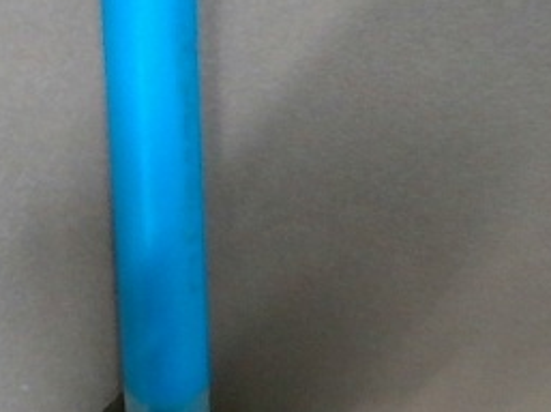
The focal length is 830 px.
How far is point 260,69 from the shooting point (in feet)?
0.472

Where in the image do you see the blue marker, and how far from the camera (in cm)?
(153, 140), 13.0 cm

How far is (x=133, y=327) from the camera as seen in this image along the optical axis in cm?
14.1

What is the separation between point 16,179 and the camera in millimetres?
145

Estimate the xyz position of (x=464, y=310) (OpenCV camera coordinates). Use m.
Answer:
(0.035, 0.019, 0.159)

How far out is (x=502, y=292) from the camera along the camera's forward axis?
15.9 cm

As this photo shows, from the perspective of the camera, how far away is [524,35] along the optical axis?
0.480 ft

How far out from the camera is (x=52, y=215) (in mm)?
147

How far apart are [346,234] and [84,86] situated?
54 millimetres

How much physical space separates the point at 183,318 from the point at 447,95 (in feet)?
0.198

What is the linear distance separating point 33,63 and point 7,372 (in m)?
0.058

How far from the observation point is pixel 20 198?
0.479 ft

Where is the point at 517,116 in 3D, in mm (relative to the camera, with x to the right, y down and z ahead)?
(43, -16, 150)

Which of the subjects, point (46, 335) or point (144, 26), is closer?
point (144, 26)

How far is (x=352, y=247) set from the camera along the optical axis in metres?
0.154

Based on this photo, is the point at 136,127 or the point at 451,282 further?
the point at 451,282

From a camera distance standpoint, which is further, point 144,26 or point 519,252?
point 519,252

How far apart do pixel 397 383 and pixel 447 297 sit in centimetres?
1.9
